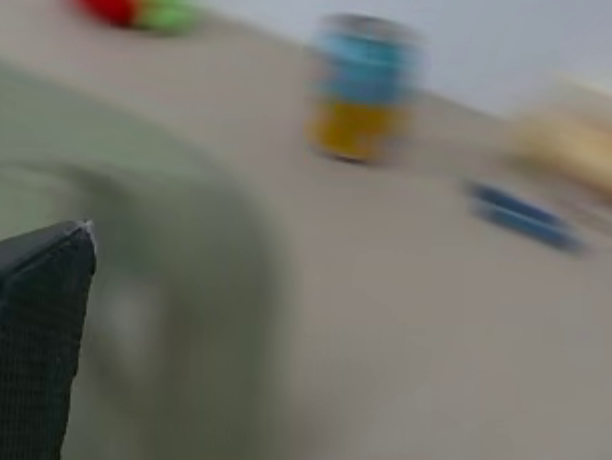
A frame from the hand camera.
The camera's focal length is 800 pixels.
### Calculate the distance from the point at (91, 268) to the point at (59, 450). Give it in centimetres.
2.3

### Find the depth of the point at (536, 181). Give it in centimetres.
54.8

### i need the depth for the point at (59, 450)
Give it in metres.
0.092

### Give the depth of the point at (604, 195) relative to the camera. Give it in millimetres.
516

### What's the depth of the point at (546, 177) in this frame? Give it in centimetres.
53.8

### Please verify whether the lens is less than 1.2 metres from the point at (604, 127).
yes

